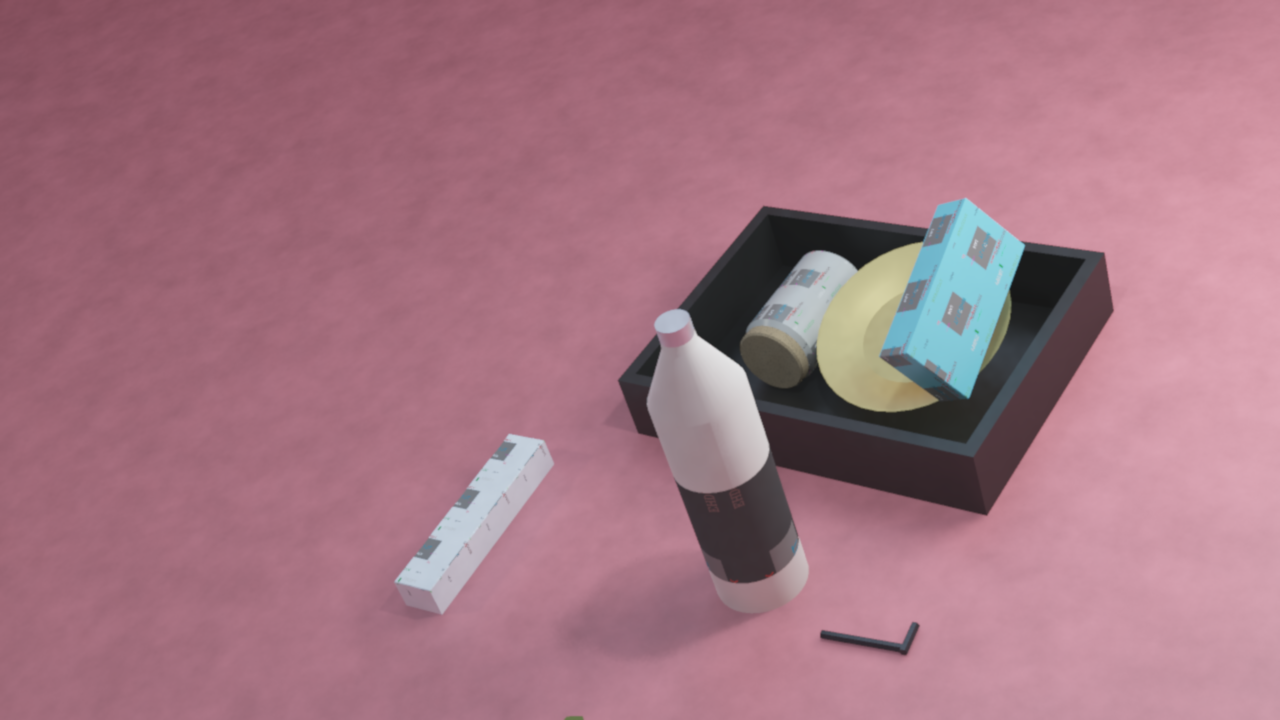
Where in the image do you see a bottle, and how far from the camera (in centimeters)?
(724, 470), 152.6 centimeters

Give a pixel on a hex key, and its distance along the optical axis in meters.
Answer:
[874,642], 1.559 meters

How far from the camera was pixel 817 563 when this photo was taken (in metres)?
1.661

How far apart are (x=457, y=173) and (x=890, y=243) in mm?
718

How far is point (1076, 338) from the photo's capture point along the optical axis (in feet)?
5.726

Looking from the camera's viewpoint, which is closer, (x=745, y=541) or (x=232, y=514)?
(x=745, y=541)

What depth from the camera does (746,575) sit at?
1604 mm

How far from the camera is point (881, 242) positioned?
1.912m

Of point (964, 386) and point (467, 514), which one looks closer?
point (964, 386)

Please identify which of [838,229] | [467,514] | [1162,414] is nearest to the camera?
[1162,414]

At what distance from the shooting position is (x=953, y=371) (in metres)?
1.670

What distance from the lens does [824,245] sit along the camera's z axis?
1.965 meters

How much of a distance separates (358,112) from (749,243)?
0.870 meters

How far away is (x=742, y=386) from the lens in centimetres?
151.0

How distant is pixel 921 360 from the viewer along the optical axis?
165.0 centimetres

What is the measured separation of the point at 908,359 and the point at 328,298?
34.54 inches

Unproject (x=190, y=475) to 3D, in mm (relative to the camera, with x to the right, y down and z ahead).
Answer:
(-511, 131, 2047)

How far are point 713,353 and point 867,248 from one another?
481 mm

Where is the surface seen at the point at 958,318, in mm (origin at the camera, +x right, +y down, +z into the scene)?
(297, -39, 1680)
